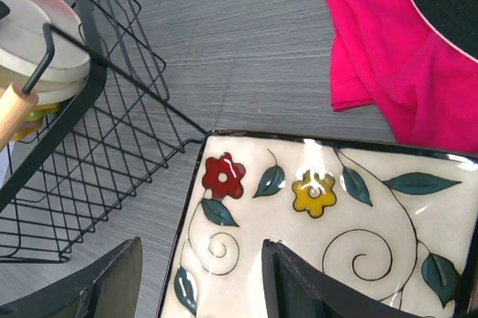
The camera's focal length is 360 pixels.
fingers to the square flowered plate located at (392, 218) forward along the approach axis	0.054 metres
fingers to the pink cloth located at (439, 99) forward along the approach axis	0.119 metres
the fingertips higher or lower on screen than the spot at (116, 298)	higher
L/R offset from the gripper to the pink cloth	0.151 metres right
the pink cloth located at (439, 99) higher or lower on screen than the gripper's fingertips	higher
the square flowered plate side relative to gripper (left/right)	right
